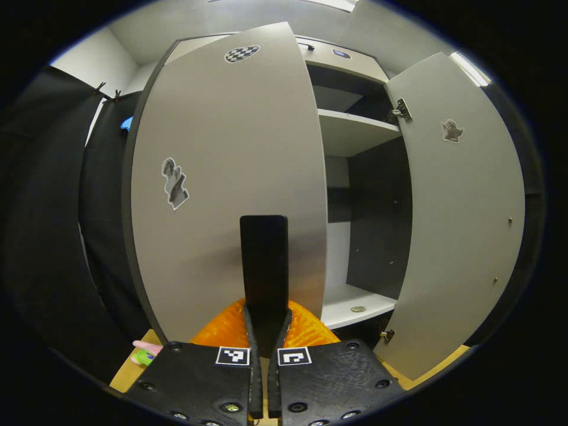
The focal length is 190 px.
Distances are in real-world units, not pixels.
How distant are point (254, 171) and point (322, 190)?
8.0 centimetres

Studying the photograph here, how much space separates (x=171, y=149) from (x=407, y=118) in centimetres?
42.8

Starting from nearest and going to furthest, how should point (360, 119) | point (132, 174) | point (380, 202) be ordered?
point (132, 174), point (360, 119), point (380, 202)

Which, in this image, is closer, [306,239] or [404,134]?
[306,239]

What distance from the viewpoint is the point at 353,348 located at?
0.062 metres

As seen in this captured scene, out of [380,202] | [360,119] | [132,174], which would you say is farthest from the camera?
[380,202]

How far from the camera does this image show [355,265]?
1.785 feet

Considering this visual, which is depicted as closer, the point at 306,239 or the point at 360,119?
the point at 306,239

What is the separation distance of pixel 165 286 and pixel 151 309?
0.179 ft

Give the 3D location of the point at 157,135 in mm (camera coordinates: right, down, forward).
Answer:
(-155, -112, 178)

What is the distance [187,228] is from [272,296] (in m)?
0.129

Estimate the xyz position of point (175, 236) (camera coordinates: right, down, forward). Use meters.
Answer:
(-0.121, 0.030, 0.186)

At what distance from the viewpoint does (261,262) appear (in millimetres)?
125

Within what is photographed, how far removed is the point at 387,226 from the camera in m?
0.414

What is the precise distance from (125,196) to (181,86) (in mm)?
191

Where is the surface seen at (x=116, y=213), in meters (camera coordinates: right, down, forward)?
(-0.738, -0.003, 0.598)

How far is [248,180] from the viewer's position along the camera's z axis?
0.202m

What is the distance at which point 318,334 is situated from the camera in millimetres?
88

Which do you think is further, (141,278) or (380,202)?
(380,202)

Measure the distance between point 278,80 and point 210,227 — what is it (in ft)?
0.817

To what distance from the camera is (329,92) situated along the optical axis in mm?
407

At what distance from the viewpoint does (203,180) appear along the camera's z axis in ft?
0.631

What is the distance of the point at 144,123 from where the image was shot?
0.568 feet
